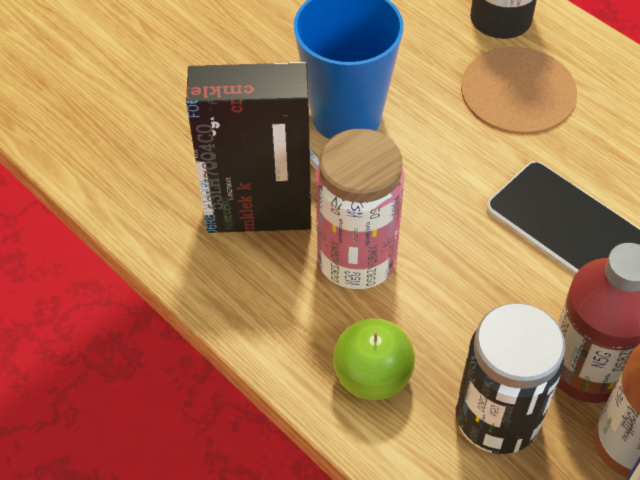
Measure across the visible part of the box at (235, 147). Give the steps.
True size ~ 8.6 cm
Edge pixels: (194, 149), (309, 145)
Size in pixels = sqrt((309 - 194)**2 + (149 - 145)**2) = 115 px
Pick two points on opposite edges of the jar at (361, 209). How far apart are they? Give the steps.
True size ~ 6.3 cm
Edge pixels: (316, 209), (401, 209)
Size in pixels = 401 - 316 = 85 px
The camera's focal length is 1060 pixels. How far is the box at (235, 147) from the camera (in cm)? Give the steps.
Distance = focal length * true size / size in pixels = 1060 * 8.6 / 115 = 79.3 cm
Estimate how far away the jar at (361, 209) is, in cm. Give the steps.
Distance = focal length * true size / size in pixels = 1060 * 6.3 / 85 = 78.6 cm
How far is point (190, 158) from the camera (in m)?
0.928
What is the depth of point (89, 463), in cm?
147.5
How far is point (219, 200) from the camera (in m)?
0.845
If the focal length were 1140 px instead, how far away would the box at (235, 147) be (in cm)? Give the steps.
Distance = focal length * true size / size in pixels = 1140 * 8.6 / 115 = 85.3 cm
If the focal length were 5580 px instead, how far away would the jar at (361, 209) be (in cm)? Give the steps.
Distance = focal length * true size / size in pixels = 5580 * 6.3 / 85 = 413.6 cm
